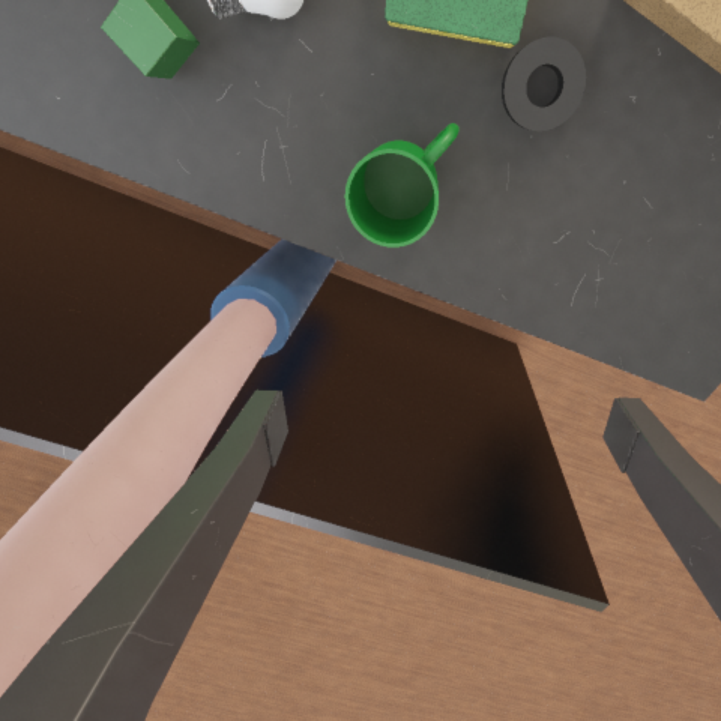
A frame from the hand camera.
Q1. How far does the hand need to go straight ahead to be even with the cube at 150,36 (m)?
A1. approx. 0.342 m

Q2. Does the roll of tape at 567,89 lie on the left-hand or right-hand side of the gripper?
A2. right

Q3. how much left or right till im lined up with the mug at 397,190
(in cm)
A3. left by 2.8 cm

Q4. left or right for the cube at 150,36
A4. left

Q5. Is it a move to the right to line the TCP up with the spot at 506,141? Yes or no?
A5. yes

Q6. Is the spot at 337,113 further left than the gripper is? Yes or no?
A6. yes

